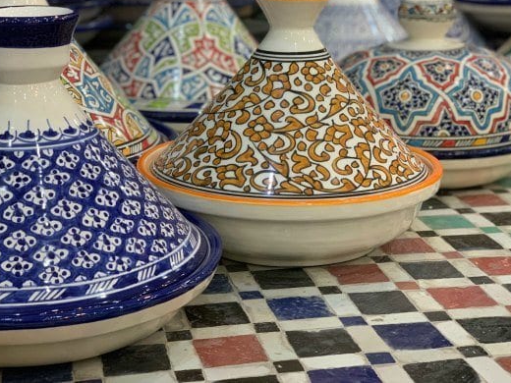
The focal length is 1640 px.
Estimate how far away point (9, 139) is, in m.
1.275
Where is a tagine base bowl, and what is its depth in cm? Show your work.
Pixel: (300, 220)
Opposite edges: (138, 167), (409, 223)
Apparent span = √((409 − 138)² + (223 − 167)²) = 277 px
Actual span ≈ 24.0 cm
Depth = focal length × actual span / apparent span = 1640 × 24.0 / 277 = 142.1 cm
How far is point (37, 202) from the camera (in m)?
1.260
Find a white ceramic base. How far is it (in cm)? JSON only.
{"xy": [79, 337], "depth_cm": 123.5}
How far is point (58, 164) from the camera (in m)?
1.279
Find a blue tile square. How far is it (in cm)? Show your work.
Pixel: (412, 336)
Opposite edges: (375, 331), (451, 344)
Apparent span = √((451 − 375)² + (344 − 331)²) = 77 px
Actual span ≈ 6.2 cm
Depth = focal length × actual span / apparent span = 1640 × 6.2 / 77 = 132.1 cm
